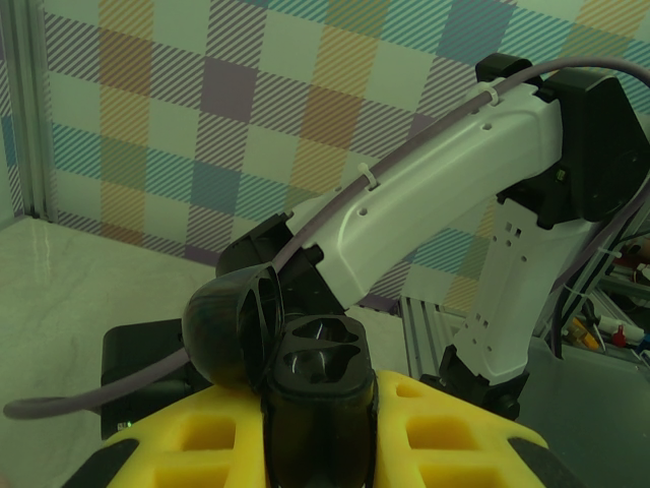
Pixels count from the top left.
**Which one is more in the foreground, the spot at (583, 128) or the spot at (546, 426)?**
the spot at (583, 128)

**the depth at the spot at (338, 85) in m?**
roughly 0.641m

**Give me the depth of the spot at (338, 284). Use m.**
roughly 0.239m

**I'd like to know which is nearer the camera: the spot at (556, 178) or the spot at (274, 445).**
the spot at (274, 445)

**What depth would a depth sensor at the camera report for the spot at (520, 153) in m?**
roughly 0.250m

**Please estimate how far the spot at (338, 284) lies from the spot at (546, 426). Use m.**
roughly 0.528m

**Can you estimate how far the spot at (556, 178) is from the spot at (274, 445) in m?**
roughly 0.288m

